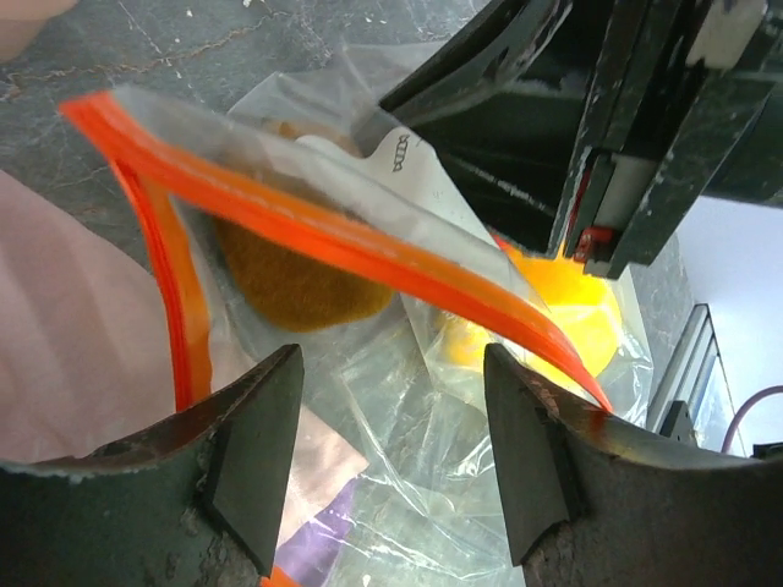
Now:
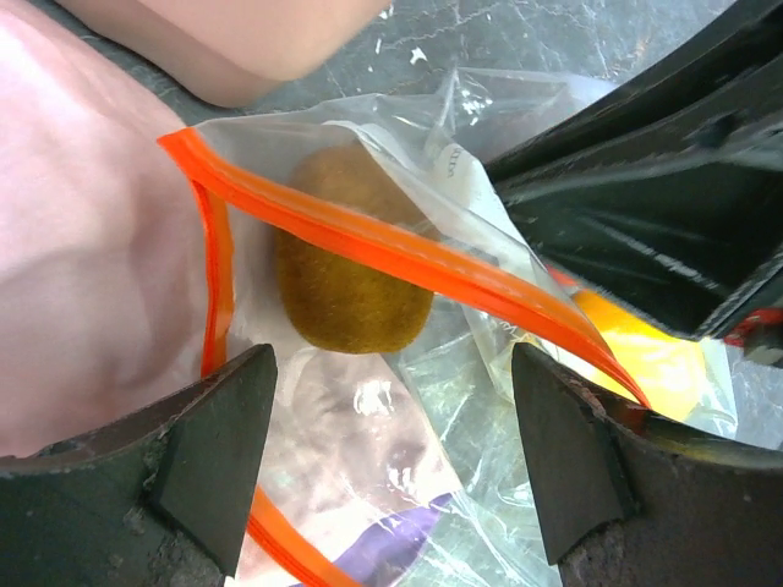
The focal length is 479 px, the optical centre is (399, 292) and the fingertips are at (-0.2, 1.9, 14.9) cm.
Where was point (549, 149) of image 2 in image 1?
[410, 95]
